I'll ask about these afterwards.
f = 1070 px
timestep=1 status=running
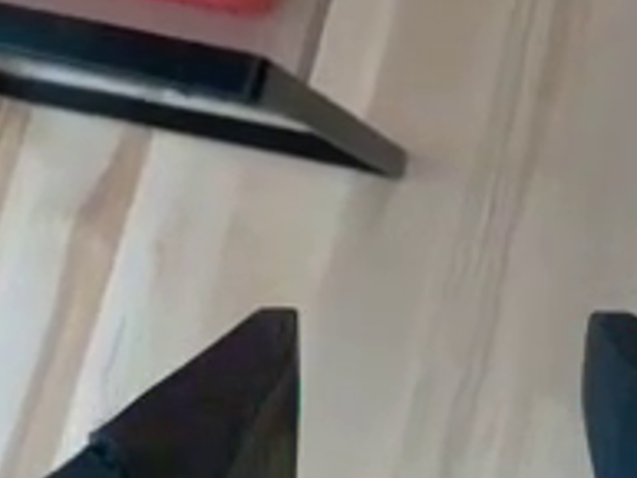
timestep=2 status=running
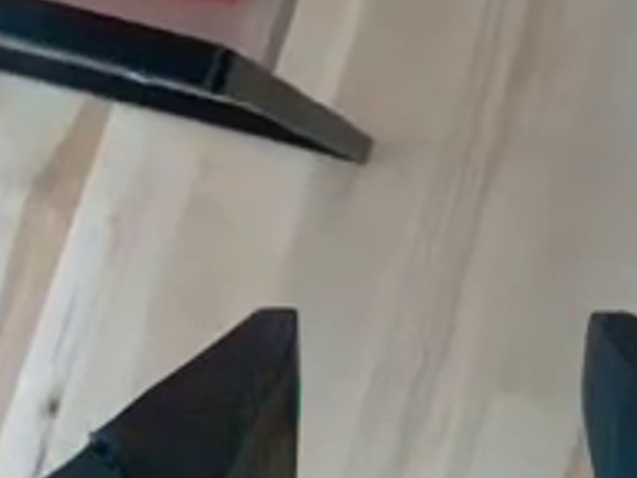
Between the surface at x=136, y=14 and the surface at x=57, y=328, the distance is 19.8cm.
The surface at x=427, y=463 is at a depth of 39.5cm.
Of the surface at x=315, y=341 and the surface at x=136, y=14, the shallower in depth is the surface at x=136, y=14.
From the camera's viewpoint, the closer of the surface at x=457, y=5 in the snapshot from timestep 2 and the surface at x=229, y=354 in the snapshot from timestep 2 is the surface at x=229, y=354 in the snapshot from timestep 2.
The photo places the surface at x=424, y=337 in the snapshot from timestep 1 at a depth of 41.3cm.
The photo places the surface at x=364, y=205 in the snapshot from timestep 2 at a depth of 41.4cm.
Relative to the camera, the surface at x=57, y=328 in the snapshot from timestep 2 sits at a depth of 43.4cm.
